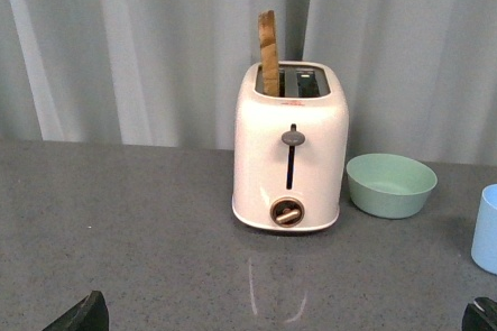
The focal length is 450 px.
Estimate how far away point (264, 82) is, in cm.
53.0
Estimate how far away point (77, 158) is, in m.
0.752
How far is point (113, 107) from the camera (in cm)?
77.1
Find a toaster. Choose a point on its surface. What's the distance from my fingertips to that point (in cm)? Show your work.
Where the fingertips would meet: at (281, 310), depth ~ 10.2 cm
Toaster: at (291, 136), depth ~ 46.1 cm
Ahead = object depth - fingertip depth = 46.1 - 10.2 = 35.9 cm
Right of the fingertips ~ 4.2 cm
Down from the fingertips ~ -10.3 cm
Total distance = sqrt(ahead**2 + right**2 + down**2) = sqrt(35.9**2 + 4.2**2 + (-10.3)**2) = 37.6 cm
